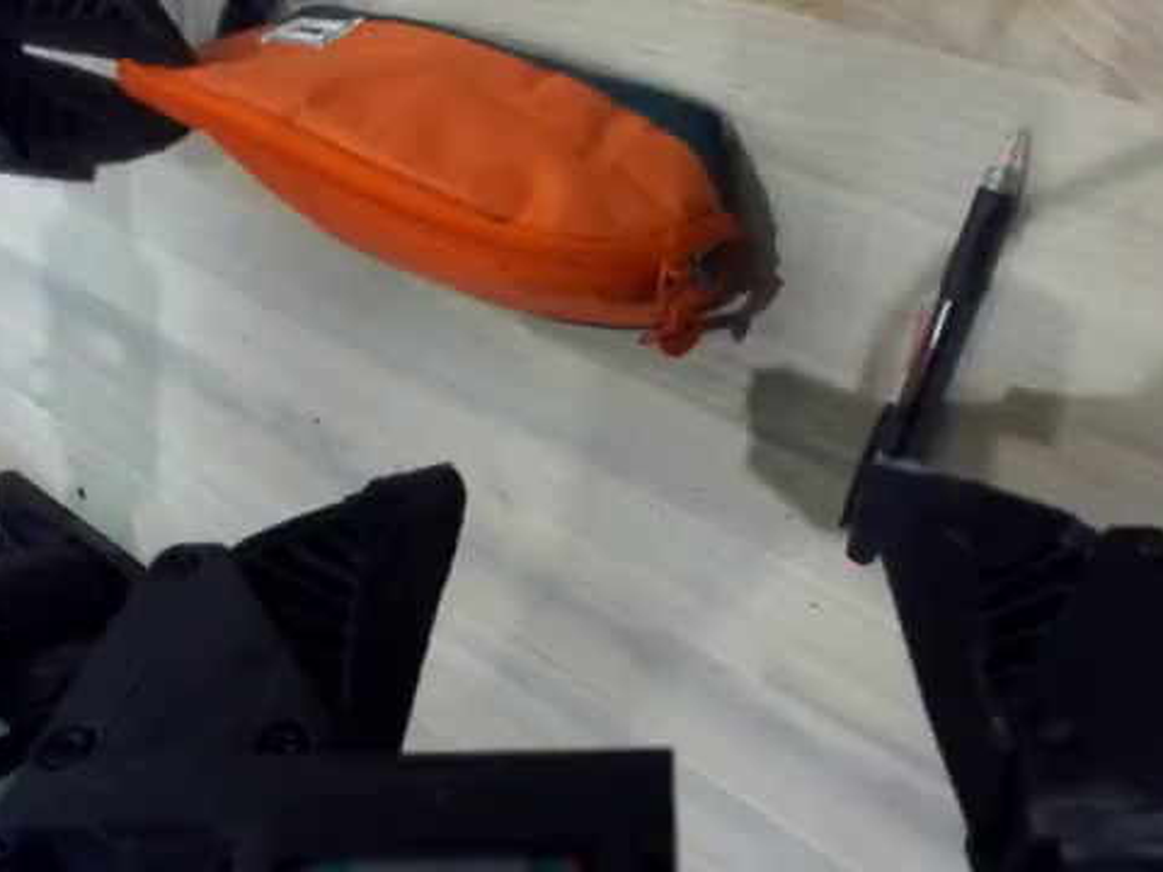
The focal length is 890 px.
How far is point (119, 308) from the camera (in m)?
0.486
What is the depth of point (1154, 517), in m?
0.262
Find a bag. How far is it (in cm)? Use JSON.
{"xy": [512, 170], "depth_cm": 25.2}
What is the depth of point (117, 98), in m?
0.308
